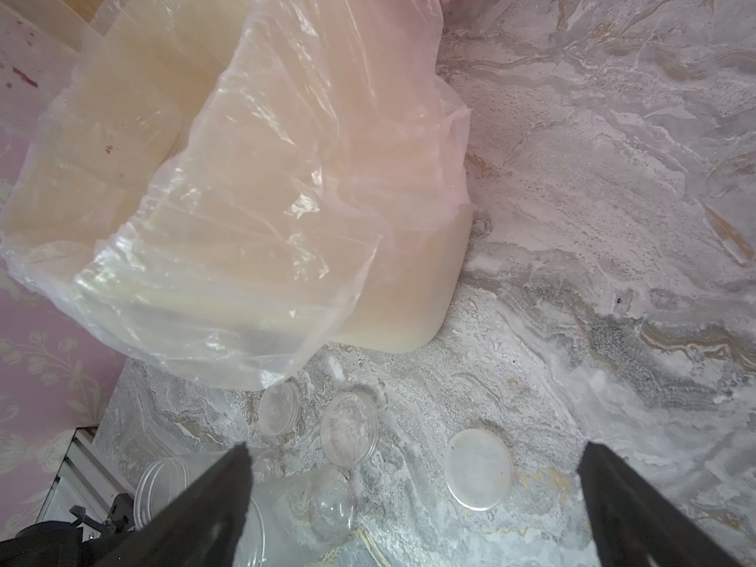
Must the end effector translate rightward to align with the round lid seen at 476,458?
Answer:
yes
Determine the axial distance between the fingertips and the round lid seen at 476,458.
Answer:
13 centimetres
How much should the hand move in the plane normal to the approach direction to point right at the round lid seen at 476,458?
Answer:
5 centimetres to the right / 18 centimetres down
